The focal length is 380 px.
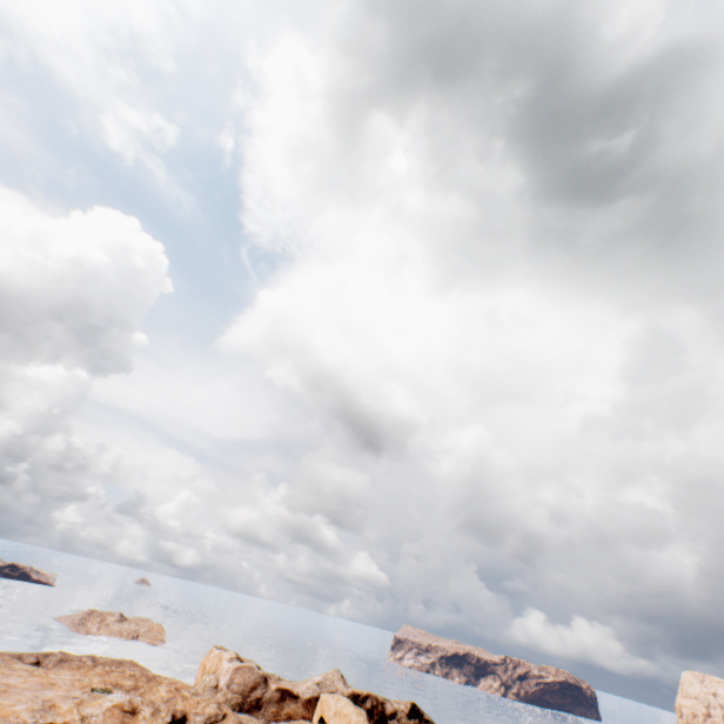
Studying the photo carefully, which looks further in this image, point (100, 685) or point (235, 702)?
point (235, 702)

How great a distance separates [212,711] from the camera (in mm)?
37317

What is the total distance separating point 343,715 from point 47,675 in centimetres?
3673

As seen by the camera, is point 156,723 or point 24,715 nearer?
point 24,715

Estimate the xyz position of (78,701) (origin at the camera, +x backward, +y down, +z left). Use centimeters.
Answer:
(-3311, 2893, 2435)

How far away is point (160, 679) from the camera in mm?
56430

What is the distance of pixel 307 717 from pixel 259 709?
750cm

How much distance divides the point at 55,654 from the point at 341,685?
140ft

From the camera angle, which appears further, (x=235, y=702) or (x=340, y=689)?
(x=340, y=689)

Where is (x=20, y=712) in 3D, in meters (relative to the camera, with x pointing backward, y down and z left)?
(-28.09, 25.35, 24.81)

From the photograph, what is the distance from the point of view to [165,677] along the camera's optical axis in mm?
57788

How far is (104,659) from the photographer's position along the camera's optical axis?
54448 mm

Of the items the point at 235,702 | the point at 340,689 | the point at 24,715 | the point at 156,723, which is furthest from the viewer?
the point at 340,689

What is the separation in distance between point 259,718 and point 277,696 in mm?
3392

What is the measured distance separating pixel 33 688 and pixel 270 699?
34.3m

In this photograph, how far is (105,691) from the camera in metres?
45.4

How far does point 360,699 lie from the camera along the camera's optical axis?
2468 inches

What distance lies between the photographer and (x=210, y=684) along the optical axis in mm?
55219

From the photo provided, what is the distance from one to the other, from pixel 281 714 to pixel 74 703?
112 feet

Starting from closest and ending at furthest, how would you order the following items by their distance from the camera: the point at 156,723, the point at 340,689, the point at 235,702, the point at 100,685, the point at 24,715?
the point at 24,715
the point at 156,723
the point at 100,685
the point at 235,702
the point at 340,689

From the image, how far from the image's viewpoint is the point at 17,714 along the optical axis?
27824 mm

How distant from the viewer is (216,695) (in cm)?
5419

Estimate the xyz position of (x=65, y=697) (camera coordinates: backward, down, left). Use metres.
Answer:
(-33.21, 28.71, 25.54)
